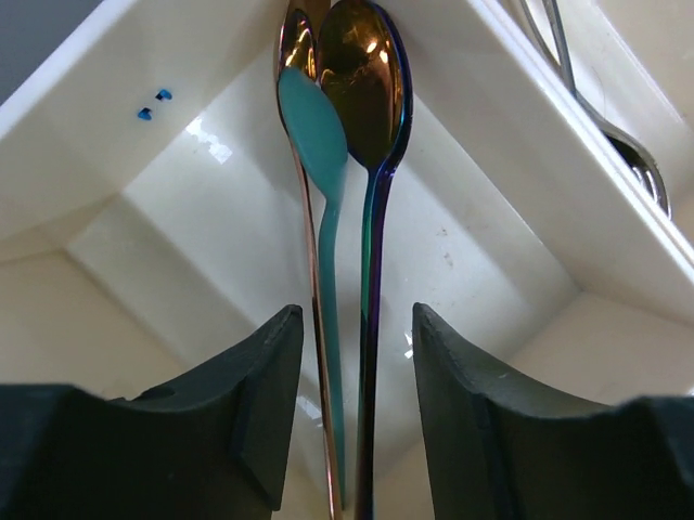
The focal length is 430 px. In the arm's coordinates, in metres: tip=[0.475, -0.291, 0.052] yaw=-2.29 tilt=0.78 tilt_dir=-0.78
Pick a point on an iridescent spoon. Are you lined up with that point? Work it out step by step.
Iridescent spoon: pixel (364, 78)
Where the gripper would land if lowered vertically: (352, 304)
Error right in the picture: about 0.003 m
Error up in the picture: about 0.074 m
Picture right, in the arm's axes = (cos(yaw), sin(yaw)) = (cos(-2.29), sin(-2.29)) = (-0.659, -0.752)
Picture up, in the arm's axes = (-sin(yaw), cos(yaw)) = (0.752, -0.659)
Move = error right * picture right + error up * picture up = 0.003 * (-0.659, -0.752) + 0.074 * (0.752, -0.659) = (0.054, -0.051) m
New position = tip + move = (0.475, -0.291) + (0.054, -0.051) = (0.529, -0.342) m
Length of the move = sqrt(0.054^2 + (-0.051)^2) = 0.074 m
Lined up (within 0.02 m)? 0.074 >= 0.02, so no
